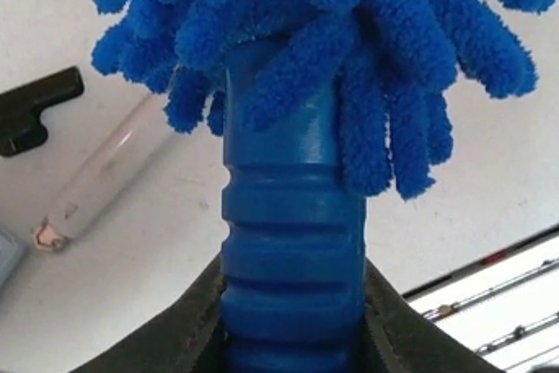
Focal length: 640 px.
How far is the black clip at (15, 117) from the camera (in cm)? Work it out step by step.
Real size ≈ 4.1 cm
Opposite edges: (6, 93), (27, 149)
Apparent size = √((27 - 6)² + (149 - 93)²) = 60 px
Distance from the camera = focal length × real size / apparent size = 640 × 4.1 / 60 = 43.7 cm
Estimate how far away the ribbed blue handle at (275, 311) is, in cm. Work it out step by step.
Real size ≈ 2.4 cm
Opposite edges: (222, 310), (362, 313)
Apparent size = √((362 - 222)² + (313 - 310)²) = 140 px
Distance from the camera = focal length × real size / apparent size = 640 × 2.4 / 140 = 11.0 cm
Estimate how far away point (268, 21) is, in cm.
10.2
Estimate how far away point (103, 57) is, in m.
0.117
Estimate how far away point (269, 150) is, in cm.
10.7
